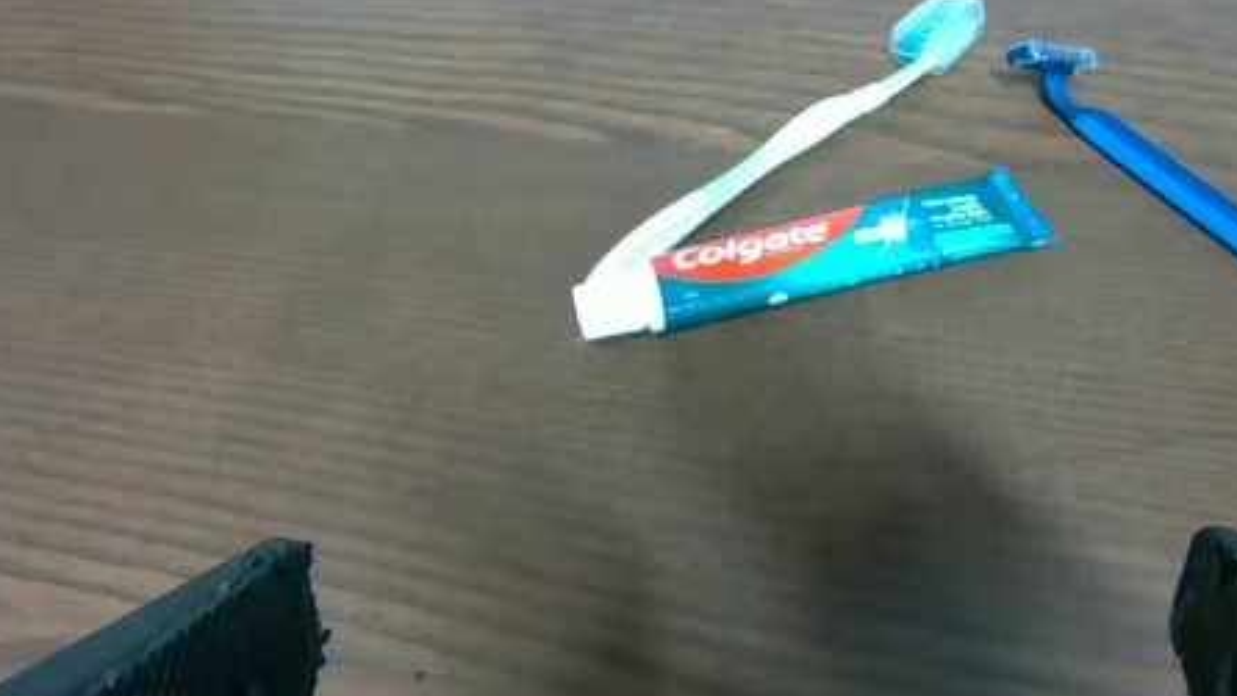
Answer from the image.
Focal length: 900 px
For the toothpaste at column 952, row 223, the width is 1in.
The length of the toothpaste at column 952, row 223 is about 6in.
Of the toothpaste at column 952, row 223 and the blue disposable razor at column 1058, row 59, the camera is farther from the blue disposable razor.
